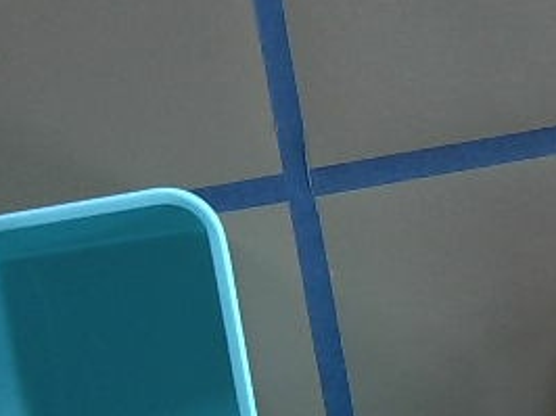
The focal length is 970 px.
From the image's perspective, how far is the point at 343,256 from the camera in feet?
1.13

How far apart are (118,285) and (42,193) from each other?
0.135 ft

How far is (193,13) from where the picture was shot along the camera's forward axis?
345 millimetres

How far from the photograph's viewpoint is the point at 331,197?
13.53 inches

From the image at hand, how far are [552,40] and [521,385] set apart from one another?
0.403ft

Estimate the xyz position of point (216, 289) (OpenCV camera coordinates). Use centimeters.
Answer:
(-2.1, 2.9, 34.2)

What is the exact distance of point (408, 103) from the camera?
0.34 meters

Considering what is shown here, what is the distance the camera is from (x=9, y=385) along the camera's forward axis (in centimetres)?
34.4

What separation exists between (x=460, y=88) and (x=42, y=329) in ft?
0.55

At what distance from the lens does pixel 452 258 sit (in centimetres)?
34.2

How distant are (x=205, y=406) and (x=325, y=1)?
14.8 centimetres

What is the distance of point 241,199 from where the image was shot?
345 mm

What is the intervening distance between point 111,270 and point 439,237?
0.380ft

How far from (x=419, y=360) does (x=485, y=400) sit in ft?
0.09

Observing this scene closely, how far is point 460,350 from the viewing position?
1.122 ft

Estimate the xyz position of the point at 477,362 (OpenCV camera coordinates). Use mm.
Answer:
(71, 55, 342)

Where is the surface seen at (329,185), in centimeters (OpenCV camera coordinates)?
(1.8, -0.8, 34.4)

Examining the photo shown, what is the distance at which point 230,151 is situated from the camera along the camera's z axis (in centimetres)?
34.5
